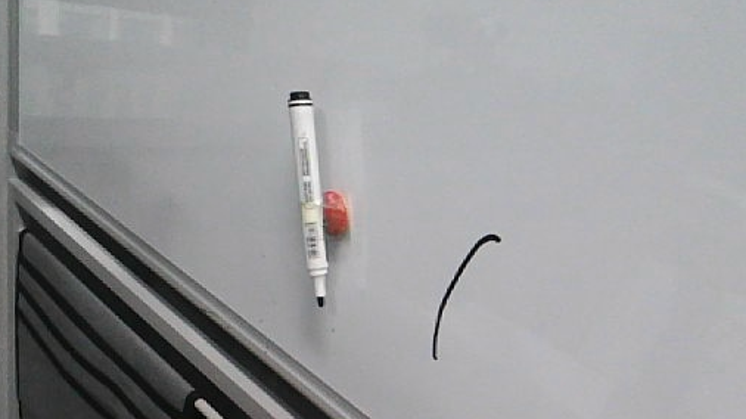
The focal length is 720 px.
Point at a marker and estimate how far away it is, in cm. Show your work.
Pixel: (301, 105)
Opposite edges: (299, 91), (321, 305)
Size in the image = sqrt((321 - 299)**2 + (305 - 91)**2) = 215 px
True size ~ 13.3 cm
Depth = focal length * true size / size in the image = 720 * 13.3 / 215 = 44.5 cm
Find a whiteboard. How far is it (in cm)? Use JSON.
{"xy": [642, 393], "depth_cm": 33.8}
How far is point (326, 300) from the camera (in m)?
0.490
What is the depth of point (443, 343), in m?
0.422
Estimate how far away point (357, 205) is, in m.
0.454
